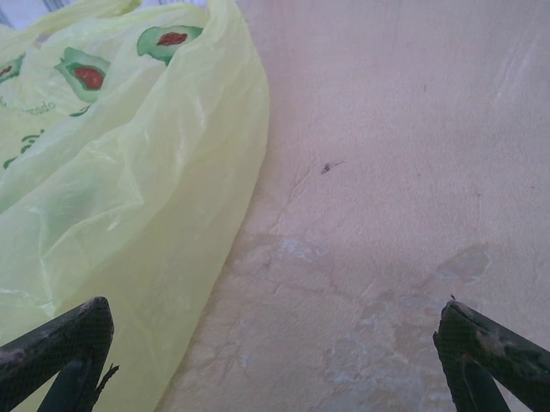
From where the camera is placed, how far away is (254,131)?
18.2cm

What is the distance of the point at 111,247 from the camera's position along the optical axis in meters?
0.114

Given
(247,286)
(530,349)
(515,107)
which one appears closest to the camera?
(530,349)

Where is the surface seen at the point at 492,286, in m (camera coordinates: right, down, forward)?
(0.096, 0.036, 0.146)

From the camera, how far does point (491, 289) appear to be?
14.5 centimetres

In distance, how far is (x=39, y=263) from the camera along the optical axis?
0.365 ft

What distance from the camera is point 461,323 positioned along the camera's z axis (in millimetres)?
81

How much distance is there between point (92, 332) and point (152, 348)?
5.3 cm

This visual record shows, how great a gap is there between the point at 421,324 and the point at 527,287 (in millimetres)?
49

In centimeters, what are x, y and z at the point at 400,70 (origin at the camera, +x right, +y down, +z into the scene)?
(9.3, -9.7, 24.6)

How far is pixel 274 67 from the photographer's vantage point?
10.74 inches

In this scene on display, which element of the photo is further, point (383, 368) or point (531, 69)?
point (531, 69)

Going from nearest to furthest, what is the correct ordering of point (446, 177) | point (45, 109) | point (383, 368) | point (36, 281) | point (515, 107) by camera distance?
point (36, 281) → point (383, 368) → point (446, 177) → point (515, 107) → point (45, 109)

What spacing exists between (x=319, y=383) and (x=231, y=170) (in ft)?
0.330

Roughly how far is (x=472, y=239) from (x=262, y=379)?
0.116 meters

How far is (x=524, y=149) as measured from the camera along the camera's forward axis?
0.187m

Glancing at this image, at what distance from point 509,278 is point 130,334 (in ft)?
0.521

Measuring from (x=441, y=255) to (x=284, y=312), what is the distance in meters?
0.078

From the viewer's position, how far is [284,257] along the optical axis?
6.67 inches

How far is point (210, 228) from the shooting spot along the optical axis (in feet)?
0.512

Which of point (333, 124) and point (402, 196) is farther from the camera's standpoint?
point (333, 124)

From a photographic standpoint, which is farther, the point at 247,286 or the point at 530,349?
the point at 247,286

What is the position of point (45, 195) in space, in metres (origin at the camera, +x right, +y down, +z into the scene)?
(-0.084, -0.003, 0.124)
